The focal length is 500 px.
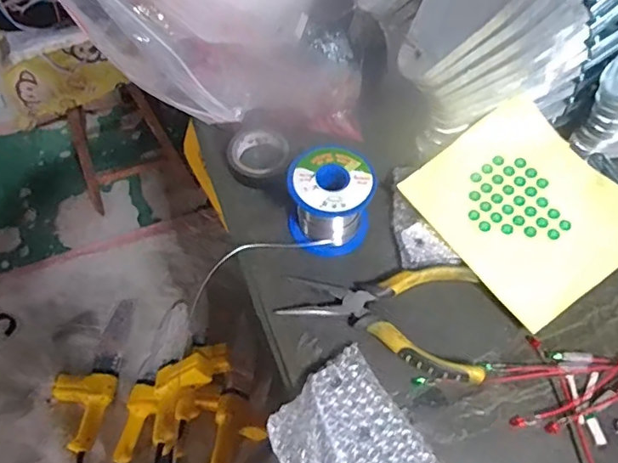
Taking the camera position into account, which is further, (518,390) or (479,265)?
(479,265)

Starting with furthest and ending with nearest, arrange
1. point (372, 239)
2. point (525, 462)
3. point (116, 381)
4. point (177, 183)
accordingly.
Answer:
point (177, 183)
point (116, 381)
point (372, 239)
point (525, 462)

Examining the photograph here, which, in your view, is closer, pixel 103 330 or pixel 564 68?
pixel 564 68

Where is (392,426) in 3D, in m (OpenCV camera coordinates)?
(0.054, 0.127, 0.329)

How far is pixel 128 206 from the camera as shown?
136.7 centimetres

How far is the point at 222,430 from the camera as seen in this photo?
100.0 centimetres

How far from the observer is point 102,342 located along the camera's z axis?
1157 mm

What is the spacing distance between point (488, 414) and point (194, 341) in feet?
2.758

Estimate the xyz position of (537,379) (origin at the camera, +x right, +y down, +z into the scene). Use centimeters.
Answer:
(16.3, 10.5, 36.1)

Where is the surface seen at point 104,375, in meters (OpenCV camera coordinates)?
(-0.448, 0.317, 1.106)

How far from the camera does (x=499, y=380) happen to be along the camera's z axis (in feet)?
1.186

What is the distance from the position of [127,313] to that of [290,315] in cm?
92.4

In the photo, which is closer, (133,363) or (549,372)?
(549,372)

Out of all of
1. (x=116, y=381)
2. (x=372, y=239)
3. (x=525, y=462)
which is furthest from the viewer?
(x=116, y=381)

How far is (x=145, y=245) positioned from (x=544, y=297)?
1122 millimetres

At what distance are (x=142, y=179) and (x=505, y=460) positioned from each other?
120.5 cm

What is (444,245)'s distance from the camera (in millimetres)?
400

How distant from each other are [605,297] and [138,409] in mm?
939

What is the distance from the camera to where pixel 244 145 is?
468 millimetres

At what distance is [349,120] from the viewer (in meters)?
0.469

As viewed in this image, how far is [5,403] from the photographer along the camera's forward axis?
113.6 cm

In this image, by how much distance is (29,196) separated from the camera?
1.433 m

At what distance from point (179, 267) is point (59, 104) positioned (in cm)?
51.2
